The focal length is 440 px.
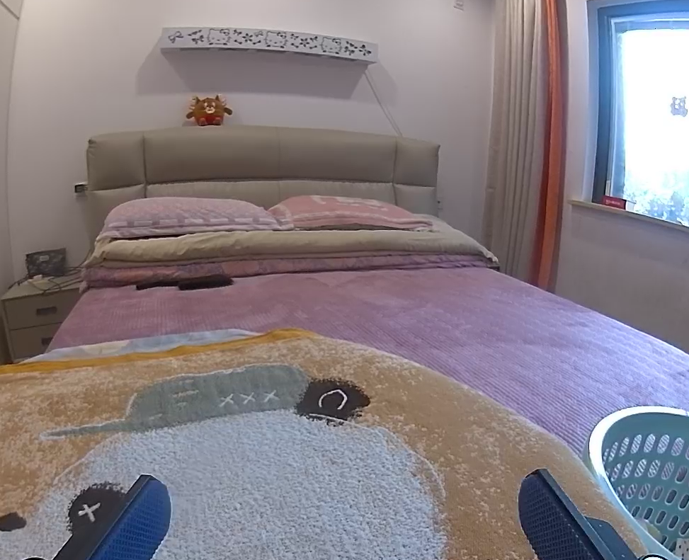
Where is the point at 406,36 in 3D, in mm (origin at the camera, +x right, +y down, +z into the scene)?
(377, -1548, 2412)

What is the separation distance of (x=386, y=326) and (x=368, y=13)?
2.133 m

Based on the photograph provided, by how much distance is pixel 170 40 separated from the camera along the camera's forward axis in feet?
6.166

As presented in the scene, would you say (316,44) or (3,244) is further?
(316,44)

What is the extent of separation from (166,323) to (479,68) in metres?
2.615

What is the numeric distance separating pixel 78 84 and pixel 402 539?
2482 millimetres

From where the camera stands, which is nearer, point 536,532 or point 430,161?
point 536,532

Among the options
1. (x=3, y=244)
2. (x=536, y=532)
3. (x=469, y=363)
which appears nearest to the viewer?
(x=536, y=532)

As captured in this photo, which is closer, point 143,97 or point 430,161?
point 143,97

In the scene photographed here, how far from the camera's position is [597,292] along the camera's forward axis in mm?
2038

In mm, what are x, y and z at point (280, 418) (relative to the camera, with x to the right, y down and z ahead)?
(-44, 94, 286)

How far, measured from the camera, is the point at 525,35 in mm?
2216

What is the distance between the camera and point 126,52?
1.880 m

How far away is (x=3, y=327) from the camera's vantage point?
66.24 inches

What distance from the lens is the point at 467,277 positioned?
173.7 cm

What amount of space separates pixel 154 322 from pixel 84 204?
1390mm

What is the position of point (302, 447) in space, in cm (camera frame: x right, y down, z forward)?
(-2.7, 10.4, 25.8)

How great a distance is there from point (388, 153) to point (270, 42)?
0.910 meters

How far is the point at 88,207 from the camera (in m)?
1.897

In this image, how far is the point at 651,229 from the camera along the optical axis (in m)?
1.706

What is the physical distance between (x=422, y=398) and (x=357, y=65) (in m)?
2.453

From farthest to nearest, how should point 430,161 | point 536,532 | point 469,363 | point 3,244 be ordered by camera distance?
point 430,161, point 3,244, point 469,363, point 536,532

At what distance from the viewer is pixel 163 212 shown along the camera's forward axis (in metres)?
1.567
